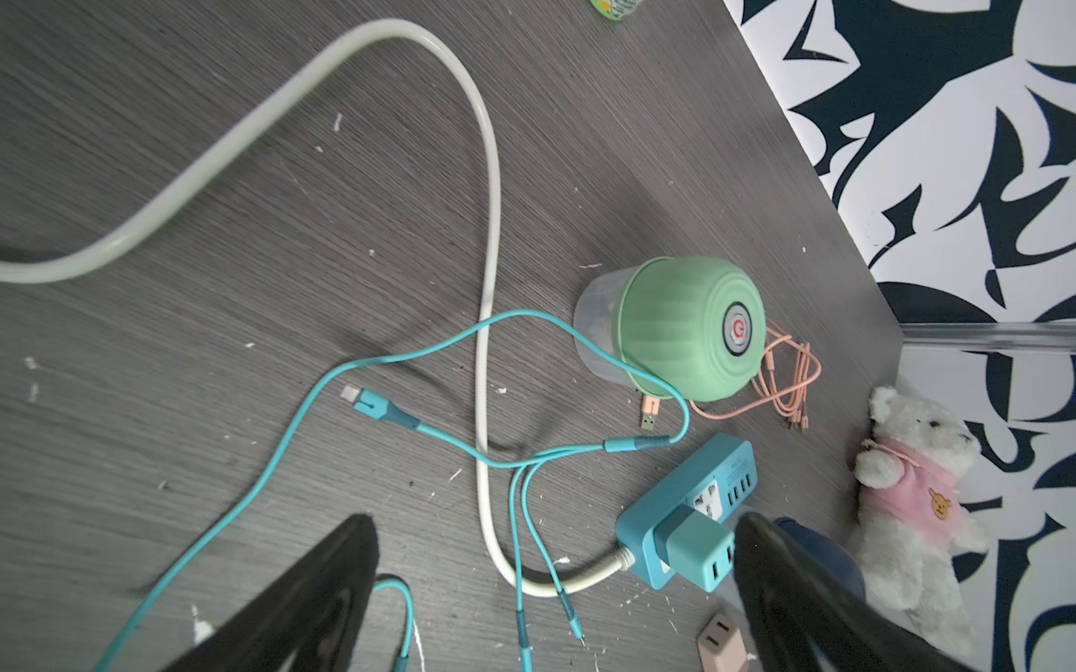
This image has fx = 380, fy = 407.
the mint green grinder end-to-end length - 4 inches
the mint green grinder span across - 3 inches
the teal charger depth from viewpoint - 11 inches
